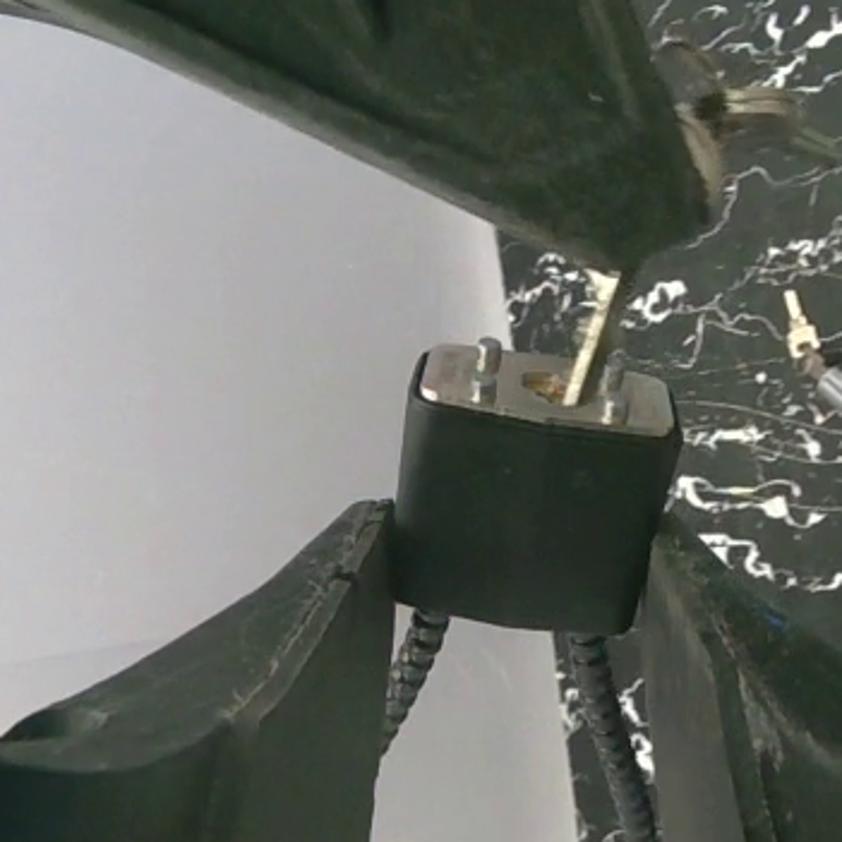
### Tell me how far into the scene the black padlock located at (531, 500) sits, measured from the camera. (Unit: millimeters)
It's about 126 mm away.

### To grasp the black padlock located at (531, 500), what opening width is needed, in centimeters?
3.3 cm or so.

